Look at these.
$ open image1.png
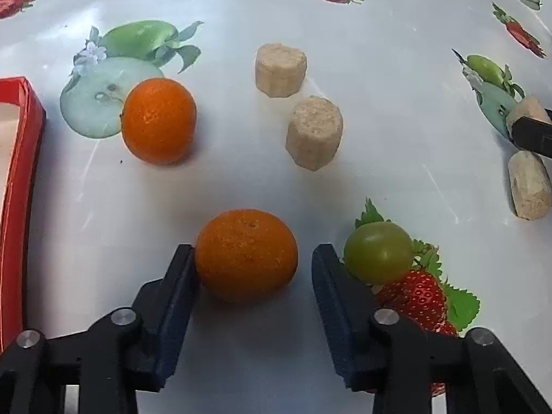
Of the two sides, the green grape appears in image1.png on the right.
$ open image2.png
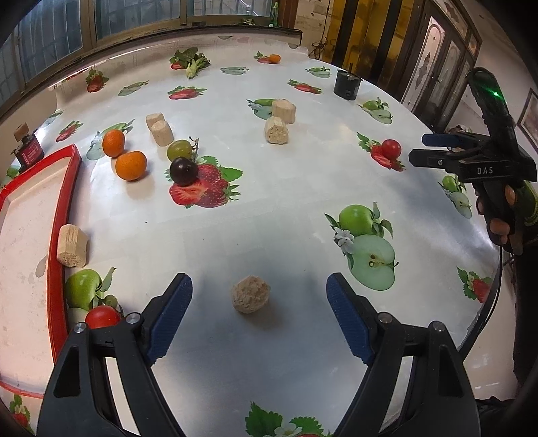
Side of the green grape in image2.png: left.
